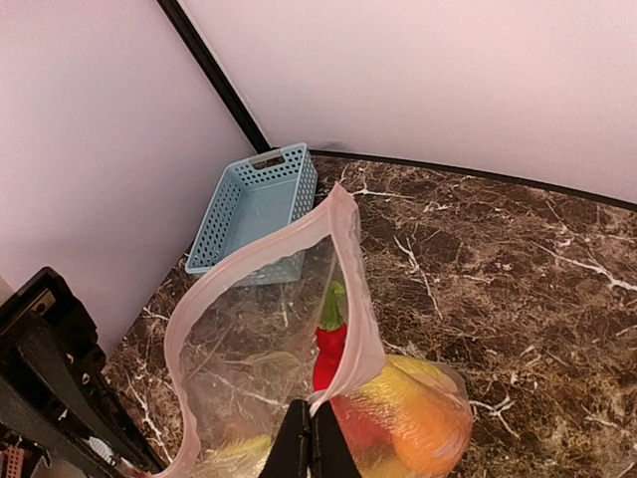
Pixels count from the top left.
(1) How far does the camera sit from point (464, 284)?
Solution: Its depth is about 45.4 centimetres.
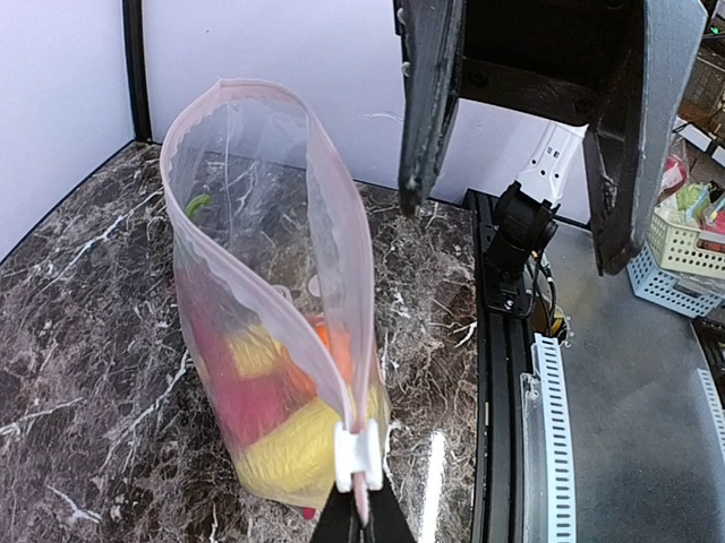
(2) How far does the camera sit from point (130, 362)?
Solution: Its depth is about 37.8 centimetres.
